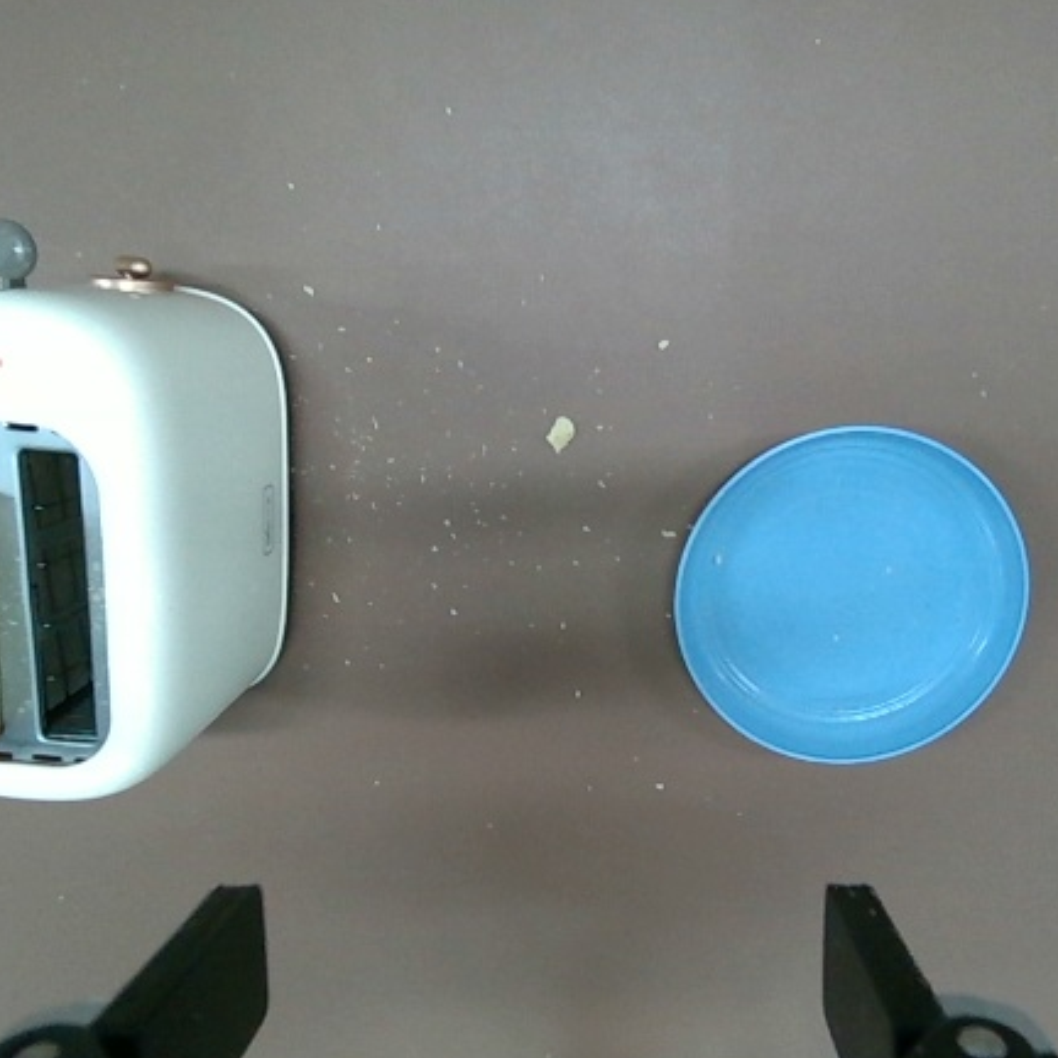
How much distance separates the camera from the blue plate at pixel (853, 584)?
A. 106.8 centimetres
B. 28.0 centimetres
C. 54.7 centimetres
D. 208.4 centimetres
C
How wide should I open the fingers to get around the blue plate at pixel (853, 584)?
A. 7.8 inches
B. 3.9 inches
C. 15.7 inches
A
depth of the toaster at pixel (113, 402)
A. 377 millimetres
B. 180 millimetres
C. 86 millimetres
A
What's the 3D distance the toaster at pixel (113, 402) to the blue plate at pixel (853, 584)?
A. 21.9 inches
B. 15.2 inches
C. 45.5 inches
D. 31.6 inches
B
